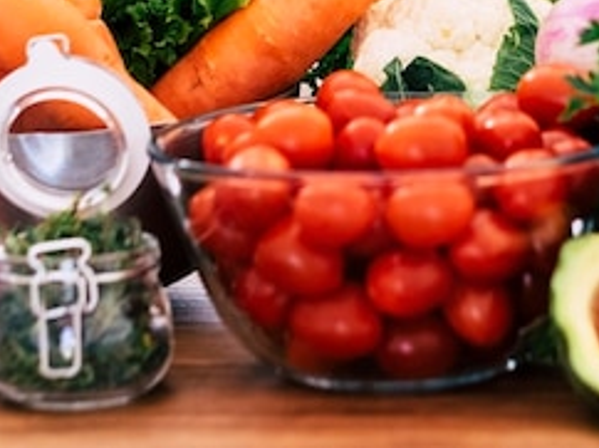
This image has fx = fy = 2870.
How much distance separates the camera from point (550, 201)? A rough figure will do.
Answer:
about 1.2 m
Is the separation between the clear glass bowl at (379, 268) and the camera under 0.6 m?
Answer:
no
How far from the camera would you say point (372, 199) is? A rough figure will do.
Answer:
about 1.2 m
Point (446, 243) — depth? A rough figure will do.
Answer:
about 1.2 m
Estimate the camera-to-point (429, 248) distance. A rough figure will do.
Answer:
about 1.2 m
